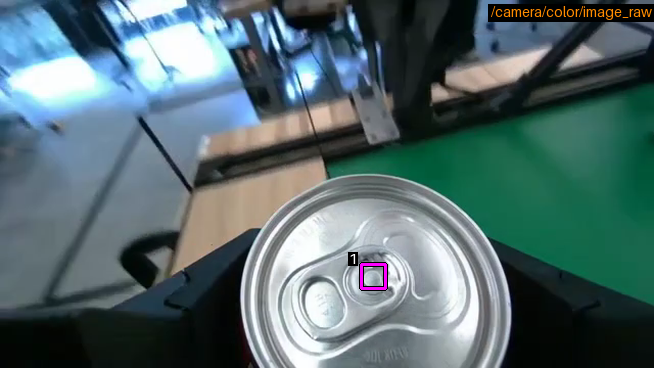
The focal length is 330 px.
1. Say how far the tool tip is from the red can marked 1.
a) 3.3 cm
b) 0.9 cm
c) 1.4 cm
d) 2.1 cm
a
